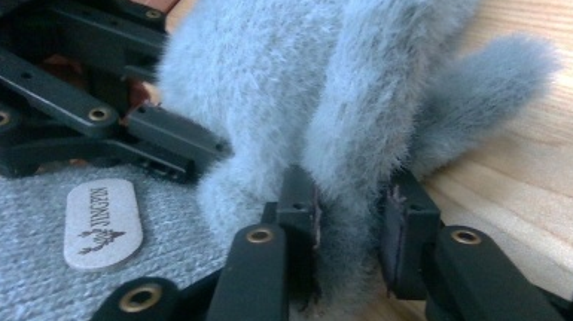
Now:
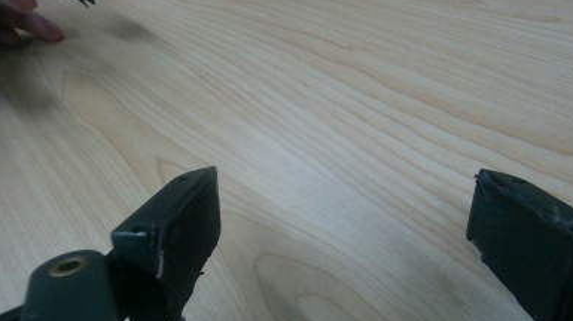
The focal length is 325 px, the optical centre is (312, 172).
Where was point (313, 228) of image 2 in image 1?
out of view
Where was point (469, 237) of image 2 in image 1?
on the gripper
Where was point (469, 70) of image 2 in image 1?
out of view
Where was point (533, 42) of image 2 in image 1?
out of view
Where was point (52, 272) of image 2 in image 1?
on the gripper
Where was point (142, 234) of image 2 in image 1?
on the gripper
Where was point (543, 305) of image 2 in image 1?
on the gripper
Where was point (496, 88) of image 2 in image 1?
out of view
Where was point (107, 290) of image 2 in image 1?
on the gripper
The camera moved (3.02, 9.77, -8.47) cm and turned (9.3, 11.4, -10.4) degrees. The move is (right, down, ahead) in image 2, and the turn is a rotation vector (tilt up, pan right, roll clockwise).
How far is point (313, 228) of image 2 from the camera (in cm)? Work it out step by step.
Match in image 1: out of view, so can't triangulate
Estimated depth ≈ 12.8 cm
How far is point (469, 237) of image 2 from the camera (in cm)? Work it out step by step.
Match in image 1: it moves with the camera, so can't triangulate
Estimated depth ≈ 10.9 cm
